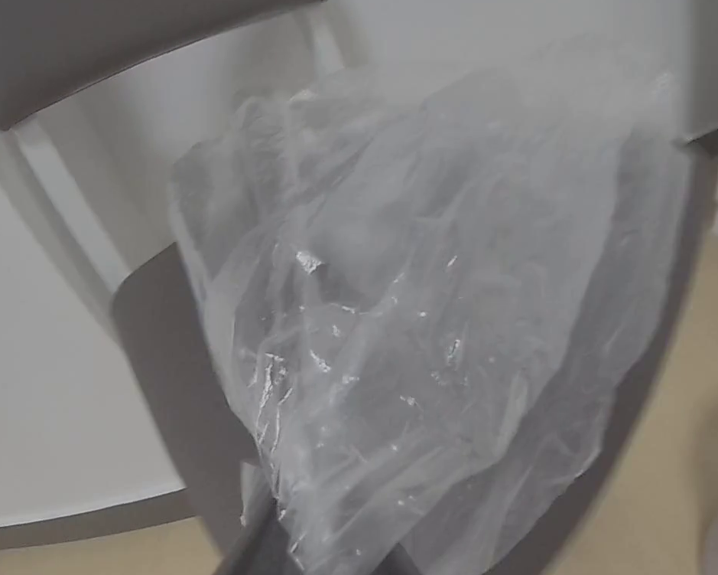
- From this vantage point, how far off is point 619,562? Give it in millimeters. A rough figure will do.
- 386mm
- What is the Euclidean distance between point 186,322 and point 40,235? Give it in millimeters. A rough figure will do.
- 196mm
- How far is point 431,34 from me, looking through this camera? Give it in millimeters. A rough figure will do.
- 553mm
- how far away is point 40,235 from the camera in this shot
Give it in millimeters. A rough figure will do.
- 289mm
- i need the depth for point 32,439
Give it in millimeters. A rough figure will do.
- 404mm
